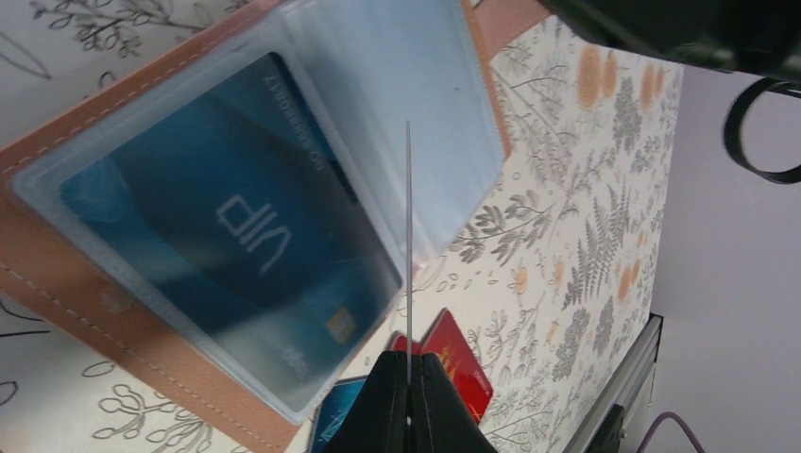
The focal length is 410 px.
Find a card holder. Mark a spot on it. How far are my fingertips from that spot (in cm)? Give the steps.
Where the fingertips would meet: pixel (410, 373), depth ≈ 9.5 cm
Card holder: pixel (204, 203), depth ≈ 8.8 cm
Ahead = object depth − fingertip depth = 8.8 − 9.5 = -0.7 cm
Right of the fingertips ≈ -4.5 cm
Down from the fingertips ≈ -3.9 cm
Total distance = √(ahead² + right² + down²) = √((-0.7)² + (-4.5)² + (-3.9)²) = 6.0 cm
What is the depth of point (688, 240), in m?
0.566
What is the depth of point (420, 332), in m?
0.175
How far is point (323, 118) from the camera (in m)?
0.108
